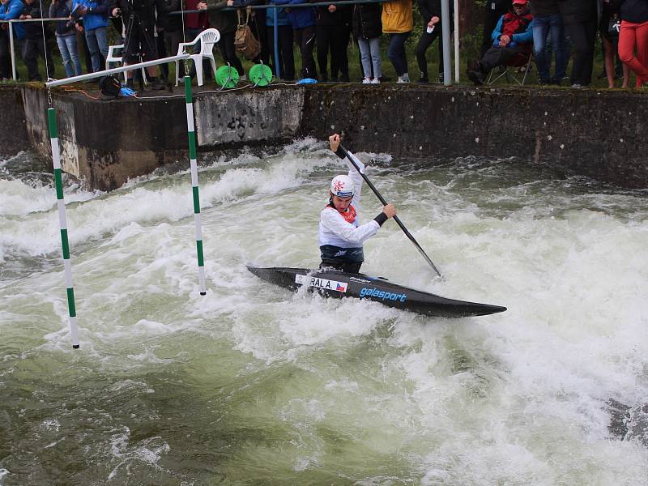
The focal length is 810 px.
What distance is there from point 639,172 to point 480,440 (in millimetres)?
5657

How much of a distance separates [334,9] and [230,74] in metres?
1.88

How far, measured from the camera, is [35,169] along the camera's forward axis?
562 inches

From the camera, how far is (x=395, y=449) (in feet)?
18.0

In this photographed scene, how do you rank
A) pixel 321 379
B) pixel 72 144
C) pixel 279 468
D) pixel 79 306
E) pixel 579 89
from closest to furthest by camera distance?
pixel 279 468 < pixel 321 379 < pixel 79 306 < pixel 579 89 < pixel 72 144

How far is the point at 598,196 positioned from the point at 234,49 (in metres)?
6.49

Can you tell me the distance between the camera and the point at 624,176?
33.0ft

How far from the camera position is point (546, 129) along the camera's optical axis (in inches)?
419

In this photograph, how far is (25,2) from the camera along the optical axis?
1503 centimetres

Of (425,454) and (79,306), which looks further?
(79,306)

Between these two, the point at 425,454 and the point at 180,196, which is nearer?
the point at 425,454

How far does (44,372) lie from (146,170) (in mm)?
5644

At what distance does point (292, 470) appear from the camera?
17.3ft

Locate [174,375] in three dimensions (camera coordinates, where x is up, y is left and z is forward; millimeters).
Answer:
(-1075, 1213, 6570)

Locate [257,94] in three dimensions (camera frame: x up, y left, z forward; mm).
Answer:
(2289, 1029, 12469)

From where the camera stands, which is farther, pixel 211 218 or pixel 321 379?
pixel 211 218

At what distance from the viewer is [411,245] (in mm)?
9031

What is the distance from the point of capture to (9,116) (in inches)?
587

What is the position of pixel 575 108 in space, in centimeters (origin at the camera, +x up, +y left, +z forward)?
(170, -318, 1025)

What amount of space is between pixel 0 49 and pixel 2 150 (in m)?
2.02

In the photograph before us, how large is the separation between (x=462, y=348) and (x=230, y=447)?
2236 mm

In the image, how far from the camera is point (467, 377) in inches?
249

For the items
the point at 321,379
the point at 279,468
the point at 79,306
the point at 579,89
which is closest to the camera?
the point at 279,468
